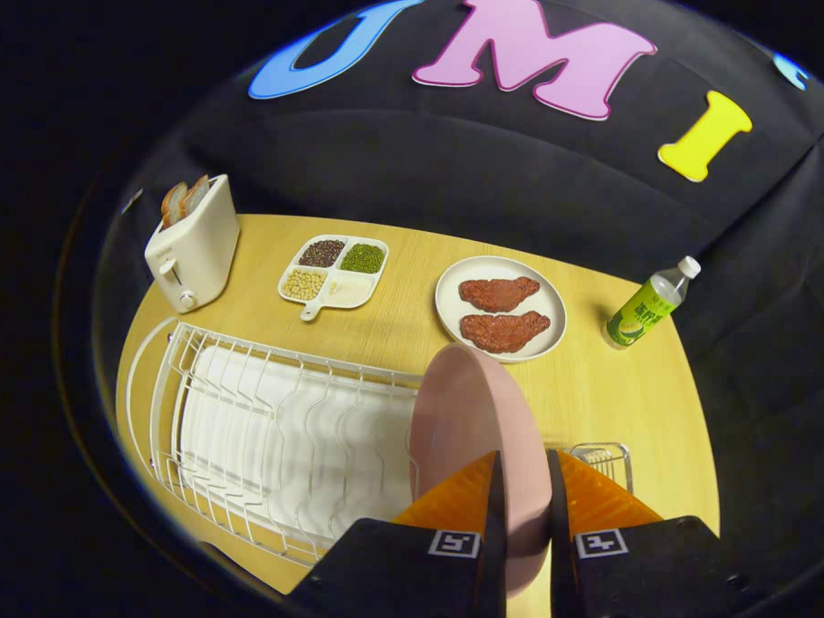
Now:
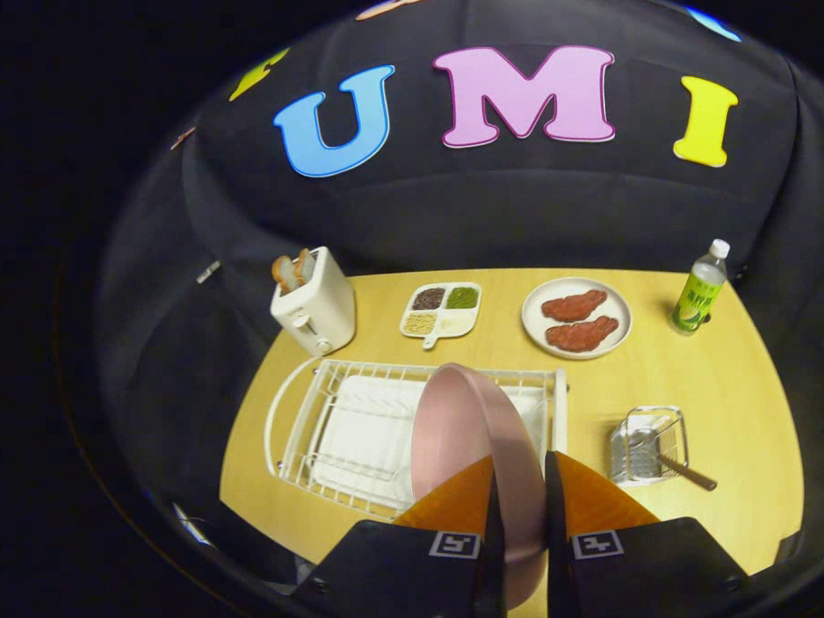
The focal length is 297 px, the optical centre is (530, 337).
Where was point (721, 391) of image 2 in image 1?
[648, 415]
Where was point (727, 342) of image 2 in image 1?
[657, 363]
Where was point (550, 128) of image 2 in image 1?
[541, 89]
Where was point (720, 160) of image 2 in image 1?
[698, 176]
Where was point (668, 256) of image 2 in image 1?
[607, 257]
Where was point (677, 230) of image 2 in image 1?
[623, 231]
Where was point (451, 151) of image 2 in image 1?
[415, 88]
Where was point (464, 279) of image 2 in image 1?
[372, 235]
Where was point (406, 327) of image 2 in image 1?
[285, 286]
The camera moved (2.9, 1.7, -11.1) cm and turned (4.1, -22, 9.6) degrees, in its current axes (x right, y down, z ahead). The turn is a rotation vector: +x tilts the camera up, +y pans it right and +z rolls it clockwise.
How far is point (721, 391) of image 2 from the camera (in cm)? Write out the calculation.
Same point in image 1: (648, 415)
Lens distortion: too large to triangulate
Estimated depth ≈ 42.7 cm
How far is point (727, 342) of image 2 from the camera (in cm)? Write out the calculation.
Same point in image 1: (657, 363)
Lens distortion: too large to triangulate
Estimated depth ≈ 49.5 cm
